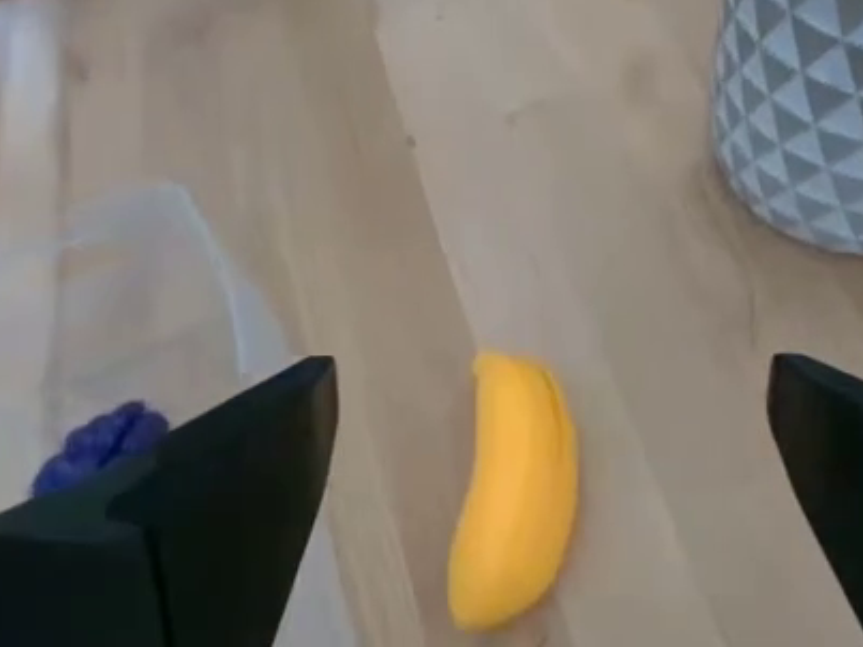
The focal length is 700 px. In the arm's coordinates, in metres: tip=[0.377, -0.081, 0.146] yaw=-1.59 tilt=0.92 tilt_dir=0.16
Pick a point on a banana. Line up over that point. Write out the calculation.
Banana: at (517, 517)
Going straight down, the gripper lands at: (615, 543)
Offset right in the image ≈ -0.028 m
Offset up in the image ≈ 0.004 m
Image right, in the arm's axes = (cos(yaw), sin(yaw)) = (cos(-1.59), sin(-1.59)) = (-0.019, -1.000)
Image up, in the arm's axes = (-sin(yaw), cos(yaw)) = (1.000, -0.019)
Move = offset right × image right + offset up × image up = -0.028 × (-0.019, -1.000) + 0.004 × (1.000, -0.019) = (0.005, 0.028) m
Target = tip + move = (0.377, -0.081) + (0.005, 0.028) = (0.382, -0.053) m
Distance to move = √(0.005² + 0.028²) = 0.028 m
Already lined up (within 0.02 m)? 0.028 ≥ 0.02, so no
